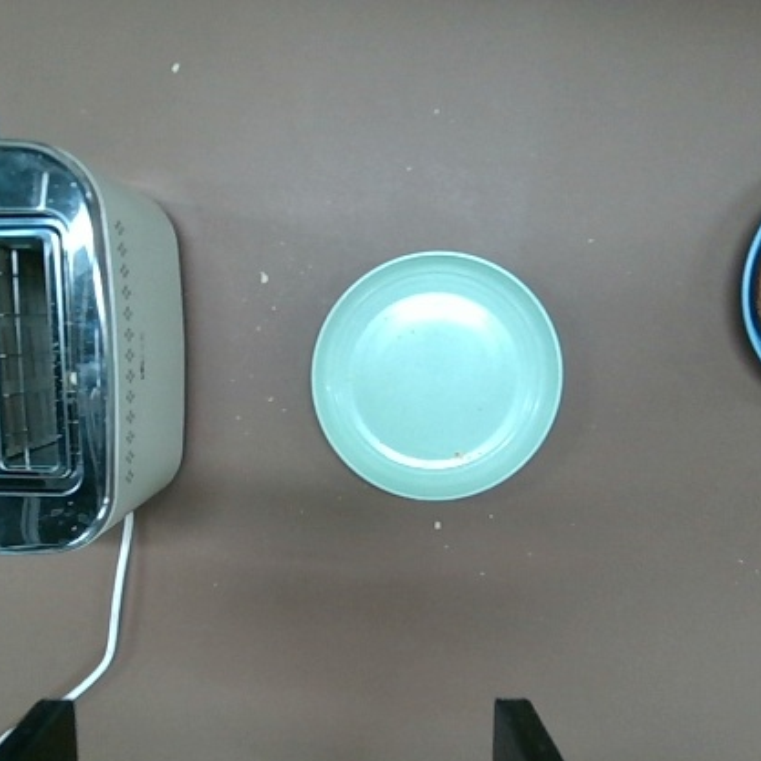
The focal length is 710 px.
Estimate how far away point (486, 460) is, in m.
0.585
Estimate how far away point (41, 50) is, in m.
0.566
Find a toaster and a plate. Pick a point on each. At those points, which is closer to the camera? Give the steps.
Toaster: at (64, 254), depth ≈ 41.0 cm
Plate: at (438, 354), depth ≈ 57.8 cm
Compare the depths: 41.0 < 57.8
Answer: toaster
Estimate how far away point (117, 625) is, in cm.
63.8
